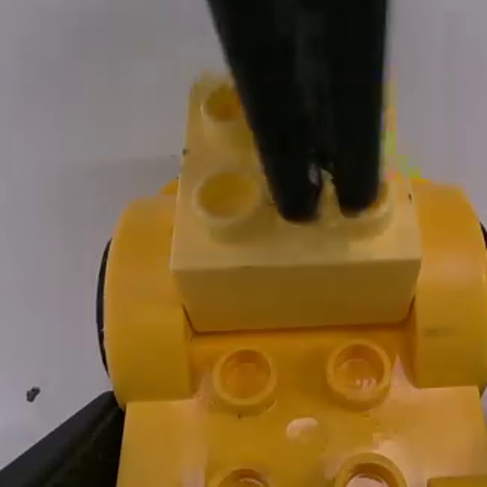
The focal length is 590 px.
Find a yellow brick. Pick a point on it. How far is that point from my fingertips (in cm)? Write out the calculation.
Where the fingertips would meet: at (316, 421), depth ≈ 9.5 cm
Yellow brick: at (298, 290), depth ≈ 7.5 cm
Ahead = object depth - fingertip depth = 7.5 - 9.5 = -2.0 cm
Right of the fingertips ≈ -0.2 cm
Down from the fingertips ≈ -2.4 cm
Total distance = √(ahead² + right² + down²) = √((-2.0)² + (-0.2)² + (-2.4)²) = 3.1 cm
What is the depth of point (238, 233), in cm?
7.3
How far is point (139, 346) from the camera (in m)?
0.081
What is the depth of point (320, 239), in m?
0.072
